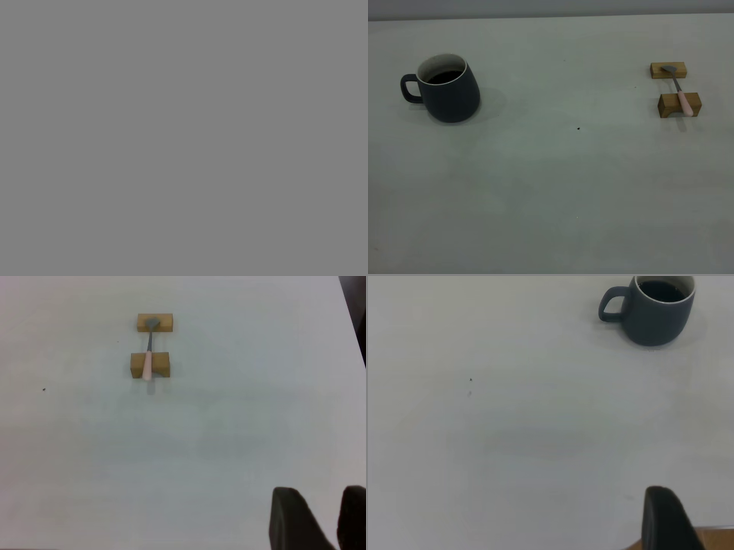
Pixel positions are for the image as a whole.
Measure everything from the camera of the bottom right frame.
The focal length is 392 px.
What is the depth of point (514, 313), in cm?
61.7
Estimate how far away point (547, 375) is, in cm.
56.9
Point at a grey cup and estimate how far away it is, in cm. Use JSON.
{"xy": [660, 314], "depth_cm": 53.0}
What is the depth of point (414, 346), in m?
0.585
